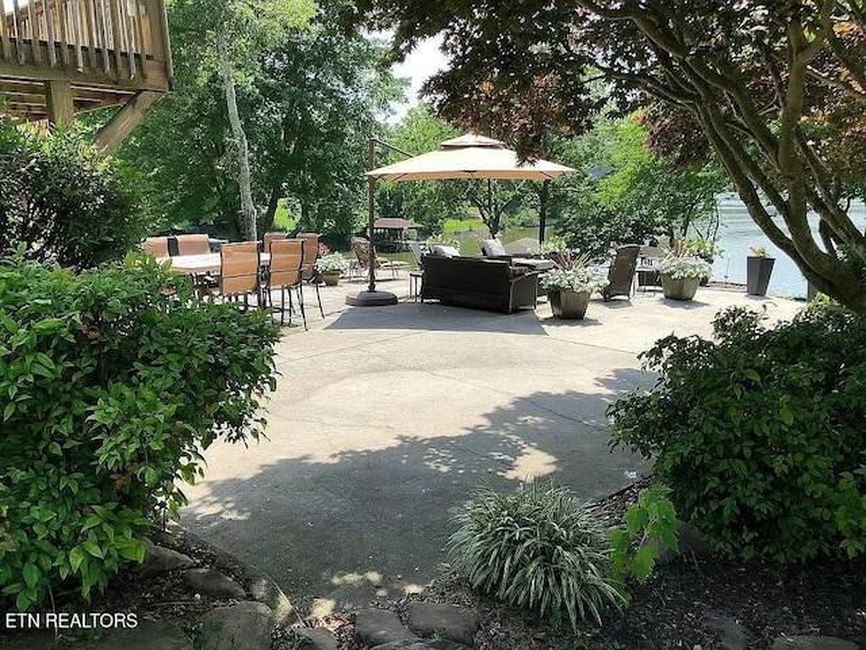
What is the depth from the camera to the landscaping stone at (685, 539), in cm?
257.4
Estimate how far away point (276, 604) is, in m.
2.203
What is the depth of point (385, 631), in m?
2.082
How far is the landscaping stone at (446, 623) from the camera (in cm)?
209.2
